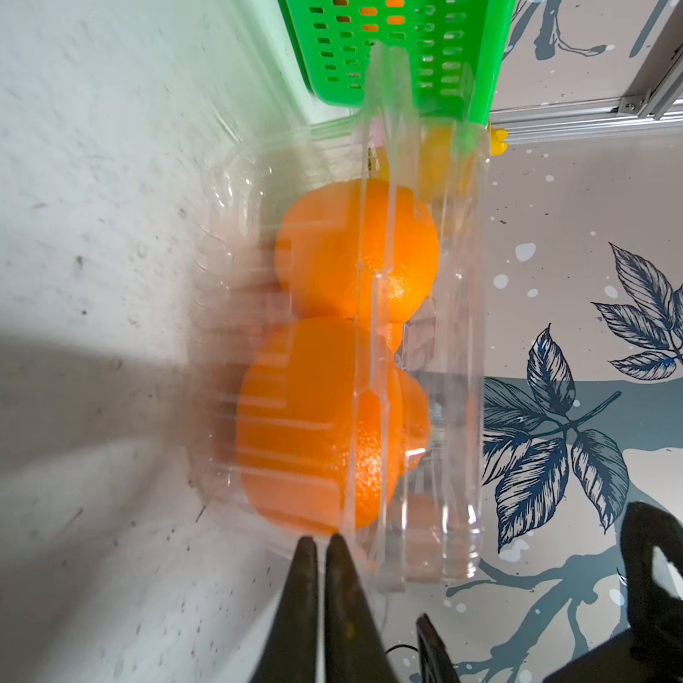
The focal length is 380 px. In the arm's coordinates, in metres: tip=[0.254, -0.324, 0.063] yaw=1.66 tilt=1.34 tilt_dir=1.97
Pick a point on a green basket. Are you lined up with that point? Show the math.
Green basket: at (451, 34)
Spot straight below the gripper: (142, 520)
Gap right in the picture ≈ 0.101 m
Gap up in the picture ≈ 0.154 m
Picture right, in the arm's axes = (cos(yaw), sin(yaw)) = (cos(1.66), sin(1.66)) = (-0.089, 0.996)
Picture up, in the arm's axes = (-sin(yaw), cos(yaw)) = (-0.996, -0.089)
Move = gap right · picture right + gap up · picture up = 0.101 · (-0.089, 0.996) + 0.154 · (-0.996, -0.089) = (-0.162, 0.087) m
Target = tip + move = (0.254, -0.324) + (-0.162, 0.087) = (0.092, -0.237) m
Length of the move = √((-0.162)² + 0.087²) = 0.184 m
Lined up (within 0.02 m)? 0.184 ≥ 0.02, so no
